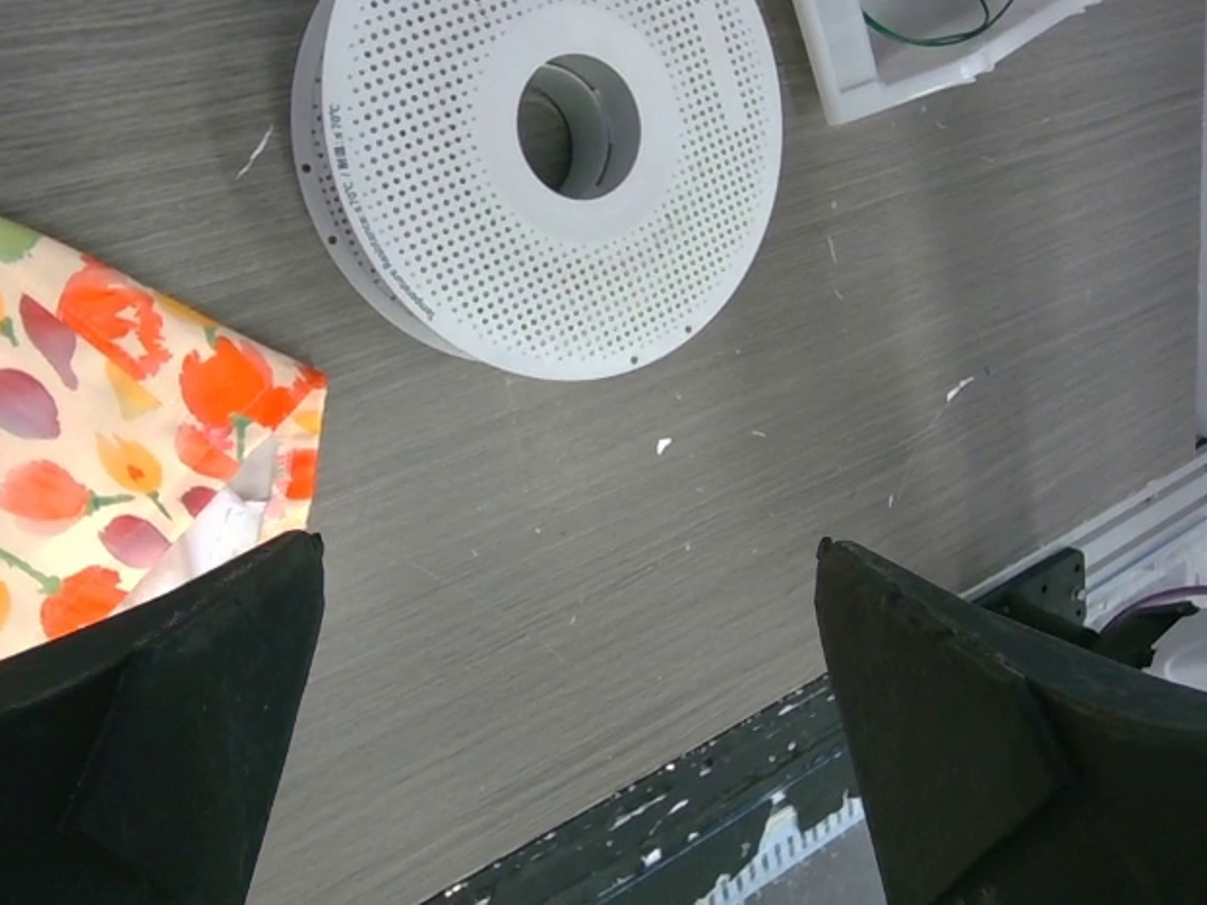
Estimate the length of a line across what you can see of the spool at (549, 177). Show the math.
Real size ≈ 20.5 cm
Edges: (301, 177), (777, 177)
Size in the image = 777 - 301 = 476 px
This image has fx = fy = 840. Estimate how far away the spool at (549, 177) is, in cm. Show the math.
Distance = focal length * real size / size in the image = 840 * 20.5 / 476 = 36.2 cm
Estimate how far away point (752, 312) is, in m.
0.466
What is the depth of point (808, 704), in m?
0.546
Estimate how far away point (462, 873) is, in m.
0.446
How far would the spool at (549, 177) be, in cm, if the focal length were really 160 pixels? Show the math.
Distance = focal length * real size / size in the image = 160 * 20.5 / 476 = 6.9 cm
